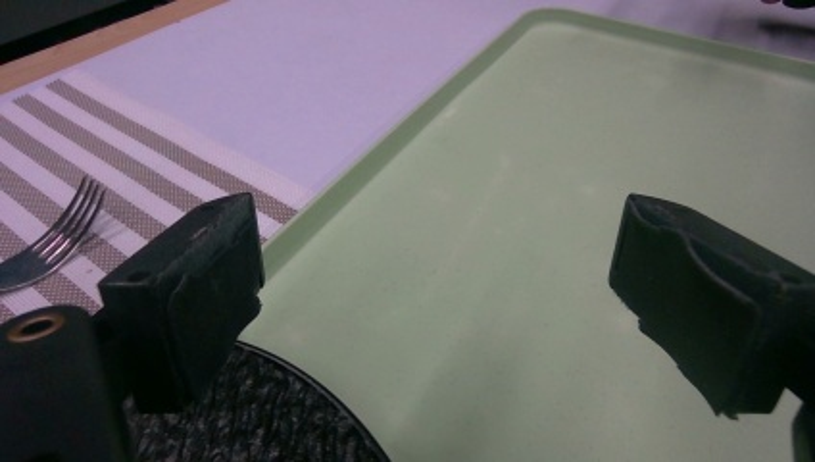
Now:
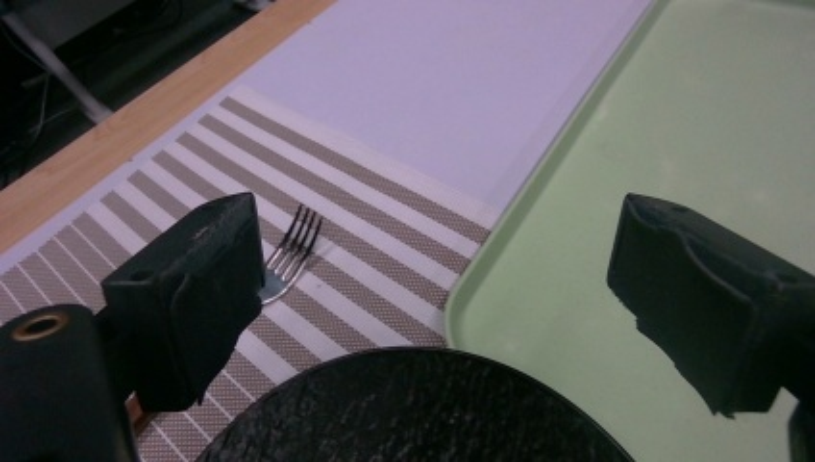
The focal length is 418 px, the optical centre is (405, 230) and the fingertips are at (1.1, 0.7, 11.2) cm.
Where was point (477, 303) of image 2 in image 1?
[270, 289]
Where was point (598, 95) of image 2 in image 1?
[447, 95]
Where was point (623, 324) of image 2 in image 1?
[431, 314]
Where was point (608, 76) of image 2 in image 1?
[459, 79]
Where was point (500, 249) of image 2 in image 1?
[312, 233]
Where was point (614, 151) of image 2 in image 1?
[454, 145]
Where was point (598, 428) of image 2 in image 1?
[357, 424]
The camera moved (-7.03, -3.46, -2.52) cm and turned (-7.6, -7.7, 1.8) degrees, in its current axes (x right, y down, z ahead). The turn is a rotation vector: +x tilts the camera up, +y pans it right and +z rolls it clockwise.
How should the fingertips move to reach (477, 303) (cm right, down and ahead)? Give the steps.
In image 1: (270, 289)
Lens distortion: small
Without the rotation = (270, 289) rotated by (7.6, 7.7, -1.8) degrees = (332, 235)
Shift in x = 332 - 477 = -145 px
Pixels from centre = 332 - 405 = -73 px
Depth = (focal length * move right - pixels from centre * move ahead) / shift = (418 * (-7.03) - (-73) * (-2.52)) / (-145) = (-2938.54 - 183.96) / (-145) = -3122.5 / (-145) = 21.5 cm
Right of the camera = (x - centre x) * depth / focal length = (477 - 405) * 21.5 / 418 = 3.7 cm
Down from the camera = (y - centre y) * depth / focal length = (303 - 230) * 21.5 / 418 = 3.8 cm
Offset = (right, down, depth) - fingertips = (3.7, 3.8, 21.5) - (1.1, 0.7, 11.2) = (2.6, 3.1, 10.3) cm
Between the fingers? no
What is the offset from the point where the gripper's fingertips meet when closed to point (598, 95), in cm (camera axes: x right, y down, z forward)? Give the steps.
In image 1: (447, 95)
Lens distortion: small
Without the rotation = (447, 95) rotated by (7.6, 7.7, -1.8) degrees = (503, 24)
Shift in x = 503 - 598 = -95 px
Pixels from centre = 503 - 405 = 98 px
Depth = (focal length * move right - pixels from centre * move ahead) / shift = (418 * (-7.03) - 98 * (-2.52)) / (-95) = (-2938.54 - (-246.96)) / (-95) = -2691.58 / (-95) = 28.3 cm
Right of the camera = (x - centre x) * depth / focal length = (598 - 405) * 28.3 / 418 = 13.1 cm
Down from the camera = (y - centre y) * depth / focal length = (95 - 230) * 28.3 / 418 = -9.1 cm
Offset = (right, down, depth) - fingertips = (13.1, -9.1, 28.3) - (1.1, 0.7, 11.2) = (12.0, -9.8, 17.1) cm
Between the fingers? no
